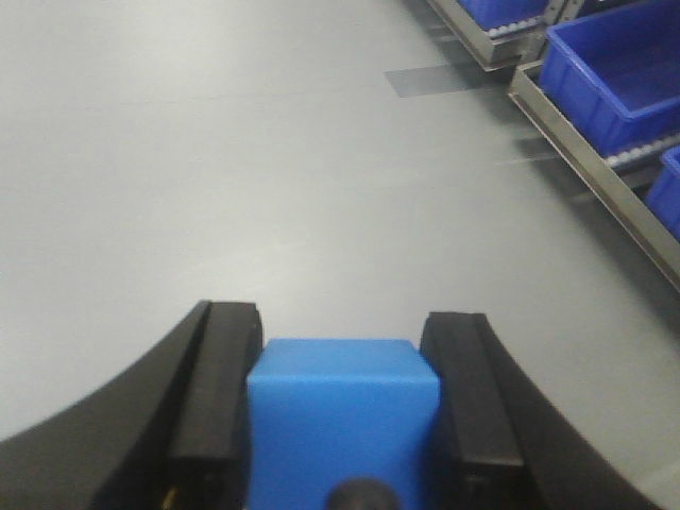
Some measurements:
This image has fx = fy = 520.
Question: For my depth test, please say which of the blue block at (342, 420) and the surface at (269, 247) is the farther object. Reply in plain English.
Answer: From the camera's viewpoint, the farther of the blue block at (342, 420) and the surface at (269, 247) is the surface at (269, 247).

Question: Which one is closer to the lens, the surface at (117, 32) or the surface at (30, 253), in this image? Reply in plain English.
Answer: Between the surface at (117, 32) and the surface at (30, 253), the one more in the foreground is the surface at (30, 253).

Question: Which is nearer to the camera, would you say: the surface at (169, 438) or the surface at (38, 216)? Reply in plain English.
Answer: Weighing the surface at (169, 438) against the surface at (38, 216) for camera distance, the nearer is the surface at (169, 438).

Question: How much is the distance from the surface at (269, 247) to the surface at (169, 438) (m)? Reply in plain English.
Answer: distance from the surface at (269, 247) to the surface at (169, 438) is roughly 1.23 meters

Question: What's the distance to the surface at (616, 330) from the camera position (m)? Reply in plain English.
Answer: In this image, the depth of the surface at (616, 330) is roughly 1.35 meters.

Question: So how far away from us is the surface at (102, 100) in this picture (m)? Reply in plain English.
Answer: In camera coordinates, the surface at (102, 100) has a depth of 1.46 meters.

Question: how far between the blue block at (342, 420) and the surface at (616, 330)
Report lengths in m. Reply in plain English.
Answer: The blue block at (342, 420) and the surface at (616, 330) sit about 1.46 meters from each other.

